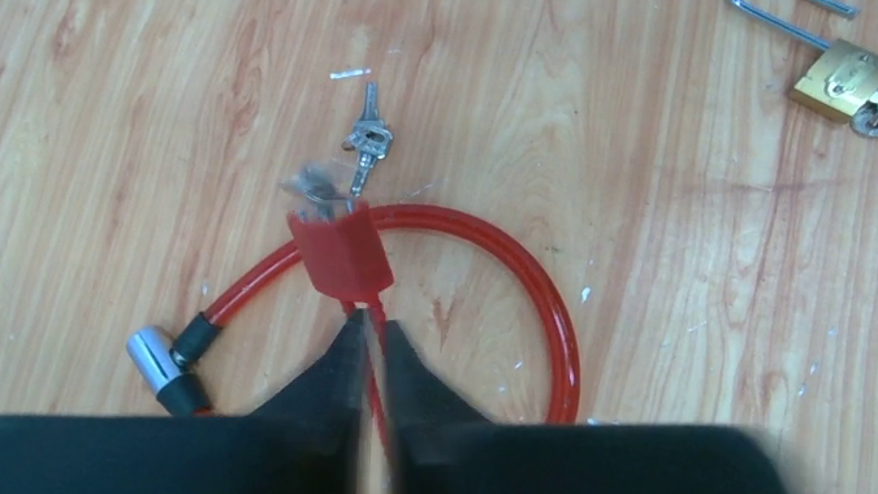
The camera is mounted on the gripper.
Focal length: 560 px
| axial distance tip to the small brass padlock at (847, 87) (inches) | 5.1 |
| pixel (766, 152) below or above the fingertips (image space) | above |
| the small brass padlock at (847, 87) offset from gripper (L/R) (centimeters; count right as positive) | 20.0 |
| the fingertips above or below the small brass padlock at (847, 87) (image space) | below |
